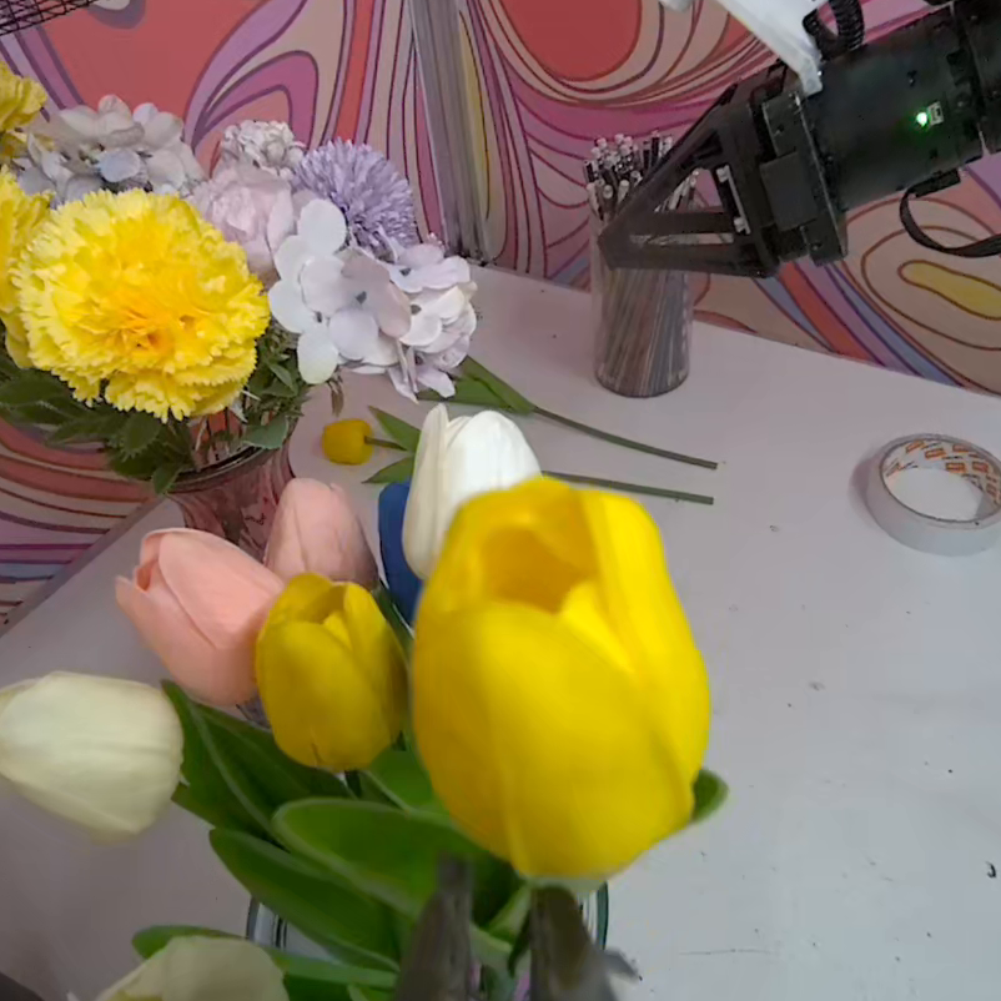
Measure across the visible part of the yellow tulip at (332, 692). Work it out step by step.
Real size ≈ 4.1 cm
Endpoints: (320, 576), (341, 771)
Size in the image = √((341 − 320)² + (771 − 576)²) = 196 px
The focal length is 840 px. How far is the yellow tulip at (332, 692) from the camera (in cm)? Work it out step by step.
Depth = focal length × real size ÷ size in the image = 840 × 4.1 ÷ 196 = 17.6 cm
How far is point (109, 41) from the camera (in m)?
0.616
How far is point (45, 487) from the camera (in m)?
0.656
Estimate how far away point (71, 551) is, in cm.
68.9
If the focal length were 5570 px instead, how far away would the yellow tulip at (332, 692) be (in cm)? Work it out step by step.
Depth = focal length × real size ÷ size in the image = 5570 × 4.1 ÷ 196 = 116.5 cm
